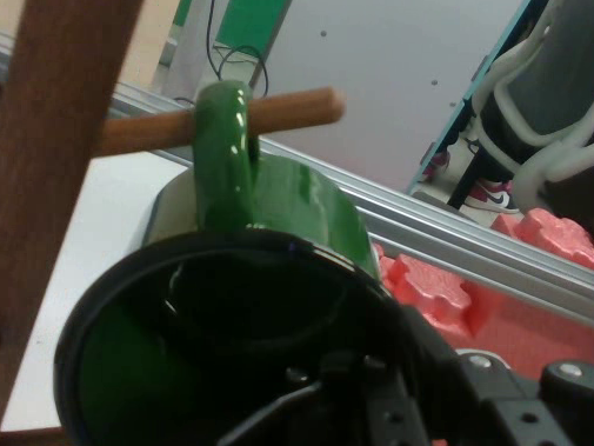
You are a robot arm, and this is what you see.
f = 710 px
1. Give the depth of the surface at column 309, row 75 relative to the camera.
109.6 cm.
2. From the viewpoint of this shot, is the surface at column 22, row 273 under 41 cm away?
Yes.
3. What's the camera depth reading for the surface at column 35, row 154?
17.1 cm.
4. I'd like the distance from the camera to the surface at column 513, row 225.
117.6 cm.
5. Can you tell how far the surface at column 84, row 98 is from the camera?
16.5 cm.
